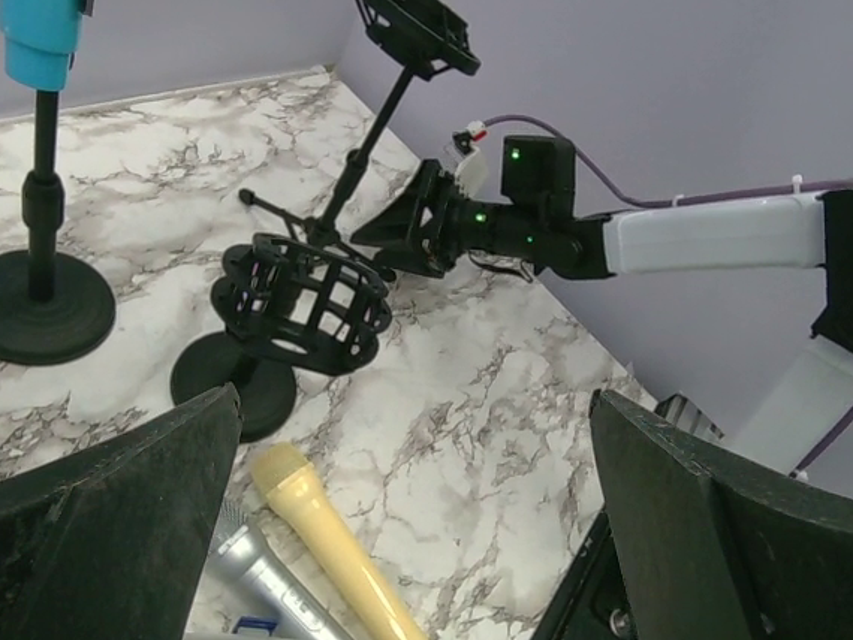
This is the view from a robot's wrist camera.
Q: Compute the lateral displacement of the blue microphone at 47,0 from the center of the fingertips.
A: Left 169 millimeters
Q: Are my fingertips within 650 millimeters of the grey microphone at 243,561? Answer yes or no.
A: Yes
Q: gripper has to go left to reach the cream microphone at 286,479? Answer yes or no.
A: Yes
Q: Tell me whether the jaws would still fall short of the blue microphone at 47,0 once pushed 100 millimeters along their axis. Answer yes or no.
A: Yes
